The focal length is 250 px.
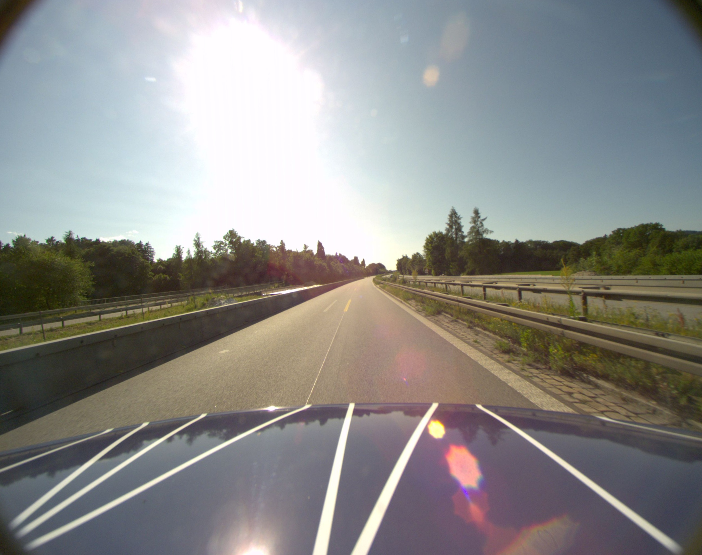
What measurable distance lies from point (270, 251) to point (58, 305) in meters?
51.9

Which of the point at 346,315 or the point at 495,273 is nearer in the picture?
the point at 346,315

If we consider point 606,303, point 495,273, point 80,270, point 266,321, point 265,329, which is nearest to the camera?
point 606,303

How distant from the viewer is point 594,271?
20078mm

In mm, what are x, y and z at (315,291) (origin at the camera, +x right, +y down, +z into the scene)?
(-3331, 1045, 22328)

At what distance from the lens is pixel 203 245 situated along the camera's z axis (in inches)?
2019

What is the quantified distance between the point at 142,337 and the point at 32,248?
3285cm

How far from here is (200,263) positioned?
50.4 metres

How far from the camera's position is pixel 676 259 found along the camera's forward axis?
14.2 m

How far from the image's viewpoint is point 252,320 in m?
9.39

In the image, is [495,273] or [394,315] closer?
[394,315]

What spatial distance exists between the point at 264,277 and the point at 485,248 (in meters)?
57.8

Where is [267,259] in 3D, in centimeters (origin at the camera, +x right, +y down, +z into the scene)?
(-2522, -618, 7298)

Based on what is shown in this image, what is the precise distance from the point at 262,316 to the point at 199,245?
4920 centimetres

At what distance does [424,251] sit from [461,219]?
23.4m

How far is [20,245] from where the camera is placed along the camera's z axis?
23.9 m

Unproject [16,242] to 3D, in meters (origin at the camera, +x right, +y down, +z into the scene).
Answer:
(-32.24, -3.60, 23.63)

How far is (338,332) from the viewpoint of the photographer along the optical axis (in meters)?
7.53

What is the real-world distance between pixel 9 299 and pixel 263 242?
53297 mm

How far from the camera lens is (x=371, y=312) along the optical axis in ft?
36.9

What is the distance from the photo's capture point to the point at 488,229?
4340 centimetres

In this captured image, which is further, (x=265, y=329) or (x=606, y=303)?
(x=265, y=329)

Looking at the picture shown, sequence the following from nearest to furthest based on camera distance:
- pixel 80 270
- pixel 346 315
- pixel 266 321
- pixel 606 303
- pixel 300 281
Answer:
1. pixel 606 303
2. pixel 266 321
3. pixel 346 315
4. pixel 80 270
5. pixel 300 281
